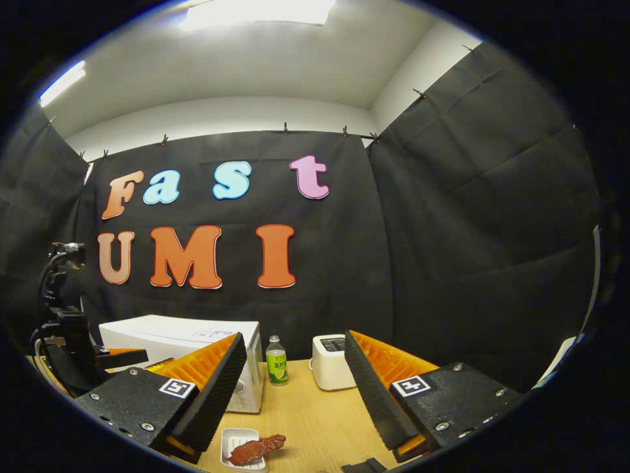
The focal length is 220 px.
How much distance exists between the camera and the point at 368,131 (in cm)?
199.3

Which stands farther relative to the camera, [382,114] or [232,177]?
[382,114]

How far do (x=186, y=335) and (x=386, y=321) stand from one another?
84.4 centimetres

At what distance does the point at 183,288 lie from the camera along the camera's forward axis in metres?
0.749

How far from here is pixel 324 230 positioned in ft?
3.124

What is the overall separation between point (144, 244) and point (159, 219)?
0.156 metres

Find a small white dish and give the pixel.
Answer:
(231, 437)

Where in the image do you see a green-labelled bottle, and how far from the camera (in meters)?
(276,361), 0.525 meters

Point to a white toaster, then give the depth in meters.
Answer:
[331, 369], 0.472 meters

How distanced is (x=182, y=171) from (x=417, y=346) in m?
1.484

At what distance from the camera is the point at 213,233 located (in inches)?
32.94

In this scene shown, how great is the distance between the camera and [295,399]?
0.429 m

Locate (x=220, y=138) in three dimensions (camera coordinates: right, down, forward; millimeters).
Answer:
(-524, -649, 991)

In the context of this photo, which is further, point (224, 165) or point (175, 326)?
point (224, 165)

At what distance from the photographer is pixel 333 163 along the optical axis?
3.529ft

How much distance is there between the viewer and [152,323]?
1.478ft

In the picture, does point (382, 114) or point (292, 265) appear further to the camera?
point (382, 114)

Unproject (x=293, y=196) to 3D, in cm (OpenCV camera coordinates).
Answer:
(-10.1, -21.3, 96.6)

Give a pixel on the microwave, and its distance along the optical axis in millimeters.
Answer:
(180, 338), 370 millimeters

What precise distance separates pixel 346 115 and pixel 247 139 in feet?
5.132

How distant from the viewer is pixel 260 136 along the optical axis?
1.046 m
